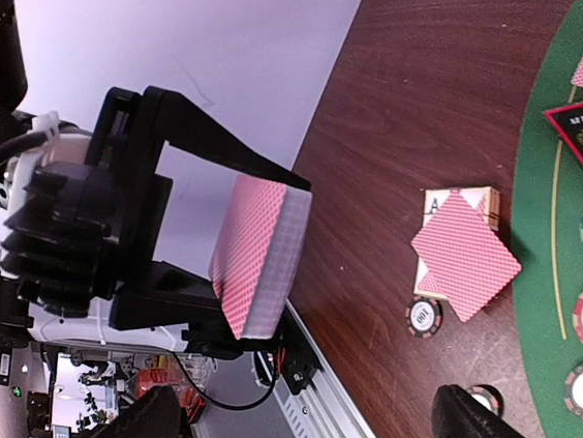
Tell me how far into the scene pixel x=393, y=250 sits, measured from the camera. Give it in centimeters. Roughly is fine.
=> 34 centimeters
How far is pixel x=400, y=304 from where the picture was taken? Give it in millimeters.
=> 321 millimeters
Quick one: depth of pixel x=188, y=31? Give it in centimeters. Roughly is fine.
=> 45 centimeters
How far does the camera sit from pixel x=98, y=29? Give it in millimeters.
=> 406 millimeters
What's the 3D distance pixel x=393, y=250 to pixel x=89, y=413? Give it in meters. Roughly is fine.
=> 3.79 meters
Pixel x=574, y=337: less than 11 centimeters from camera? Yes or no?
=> no
